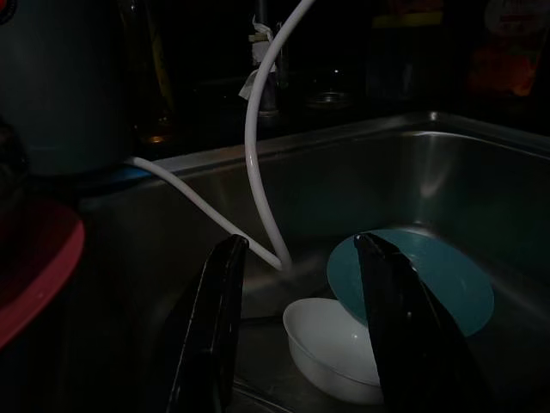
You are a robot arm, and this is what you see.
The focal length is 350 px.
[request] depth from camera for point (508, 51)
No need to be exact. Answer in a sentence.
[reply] In camera coordinates, point (508, 51) has a depth of 48 centimetres.
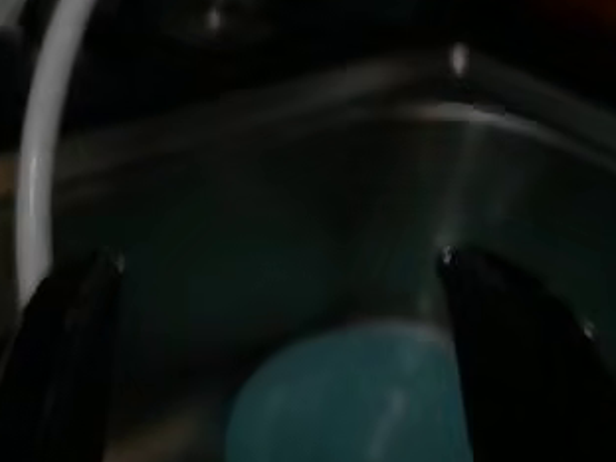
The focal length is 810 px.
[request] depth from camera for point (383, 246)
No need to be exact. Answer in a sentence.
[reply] In camera coordinates, point (383, 246) has a depth of 51 centimetres.
